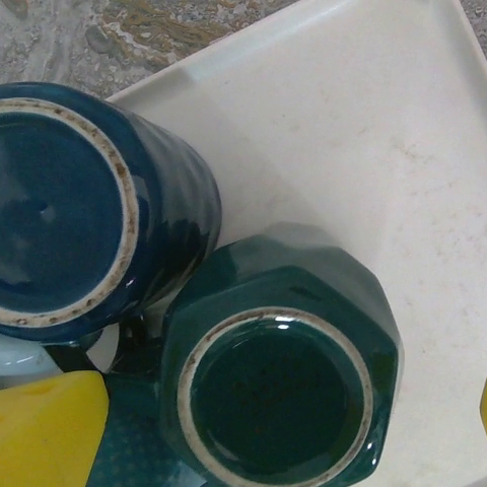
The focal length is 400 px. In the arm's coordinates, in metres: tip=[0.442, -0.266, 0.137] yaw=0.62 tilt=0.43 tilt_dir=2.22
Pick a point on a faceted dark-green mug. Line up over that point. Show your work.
Faceted dark-green mug: pixel (281, 335)
Where the gripper would land: (293, 391)
Offset right in the picture ~ -0.002 m
Offset up in the picture ~ 0.014 m
Picture right, in the arm's axes = (cos(yaw), sin(yaw)) = (cos(0.62), sin(0.62)) = (0.814, 0.581)
Picture up, in the arm's axes = (-sin(yaw), cos(yaw)) = (-0.581, 0.814)
Move = offset right * picture right + offset up * picture up = -0.002 * (0.814, 0.581) + 0.014 * (-0.581, 0.814) = (-0.010, 0.010) m
New position = tip + move = (0.442, -0.266) + (-0.010, 0.010) = (0.432, -0.256) m
Distance to move = sqrt((-0.010)**2 + 0.010**2) = 0.014 m
Lined up before the move (within 0.02 m)? 0.014 < 0.02, so yes
